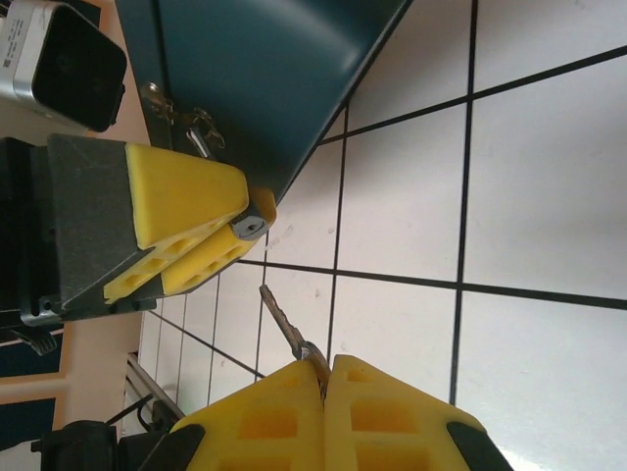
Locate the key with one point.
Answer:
(284, 320)

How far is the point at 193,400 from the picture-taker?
18.29 inches

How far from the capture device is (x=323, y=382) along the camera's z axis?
0.078 metres

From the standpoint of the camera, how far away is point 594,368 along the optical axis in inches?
5.92

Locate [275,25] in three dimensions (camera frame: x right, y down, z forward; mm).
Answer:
(-9, -52, 93)

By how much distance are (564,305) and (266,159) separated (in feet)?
0.448

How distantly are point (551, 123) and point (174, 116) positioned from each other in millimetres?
164

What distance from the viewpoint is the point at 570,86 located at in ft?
0.545

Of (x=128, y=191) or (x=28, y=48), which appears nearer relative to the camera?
(x=128, y=191)

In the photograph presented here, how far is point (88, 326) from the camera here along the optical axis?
69.1 centimetres

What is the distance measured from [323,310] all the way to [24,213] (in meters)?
0.195

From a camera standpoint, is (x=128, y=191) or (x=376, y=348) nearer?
(x=128, y=191)

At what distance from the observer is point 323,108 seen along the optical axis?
10.6cm

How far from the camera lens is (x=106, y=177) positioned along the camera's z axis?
4.84 inches

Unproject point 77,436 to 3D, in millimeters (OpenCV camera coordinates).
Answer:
(-260, 216, 422)

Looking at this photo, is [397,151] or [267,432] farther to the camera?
[397,151]

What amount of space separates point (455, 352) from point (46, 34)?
0.227 m

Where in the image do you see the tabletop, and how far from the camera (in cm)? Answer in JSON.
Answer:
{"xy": [549, 177], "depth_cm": 17.0}

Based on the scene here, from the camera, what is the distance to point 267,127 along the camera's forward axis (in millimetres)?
129
